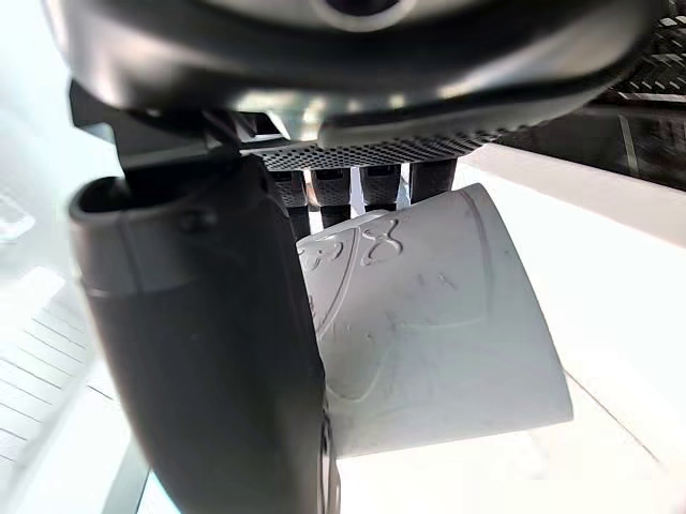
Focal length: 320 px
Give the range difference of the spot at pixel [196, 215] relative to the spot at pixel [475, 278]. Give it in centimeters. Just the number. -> -4.4
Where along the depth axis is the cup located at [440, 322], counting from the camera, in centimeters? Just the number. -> 8.6
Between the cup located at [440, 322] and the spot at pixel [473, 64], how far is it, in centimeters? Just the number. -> 6.0
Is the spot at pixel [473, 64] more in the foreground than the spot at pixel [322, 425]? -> yes
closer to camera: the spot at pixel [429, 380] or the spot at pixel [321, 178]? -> spot at pixel [429, 380]
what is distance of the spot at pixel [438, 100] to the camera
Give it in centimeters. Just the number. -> 4.9
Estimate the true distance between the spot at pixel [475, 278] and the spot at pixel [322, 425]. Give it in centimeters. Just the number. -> 5.4
